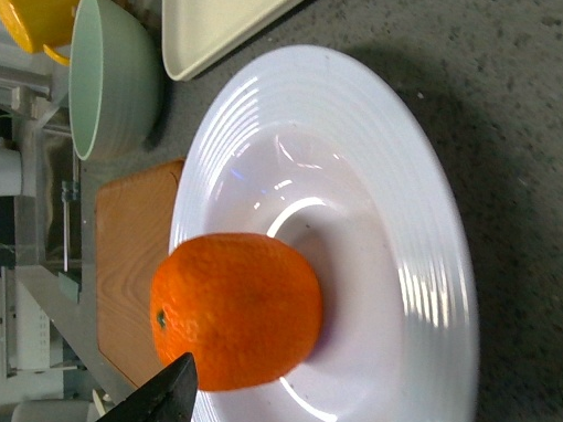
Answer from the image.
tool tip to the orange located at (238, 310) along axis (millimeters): 60
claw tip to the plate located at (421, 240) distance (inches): 1.7
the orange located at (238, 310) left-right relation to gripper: left
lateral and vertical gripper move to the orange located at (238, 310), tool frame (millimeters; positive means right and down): [-44, 29]
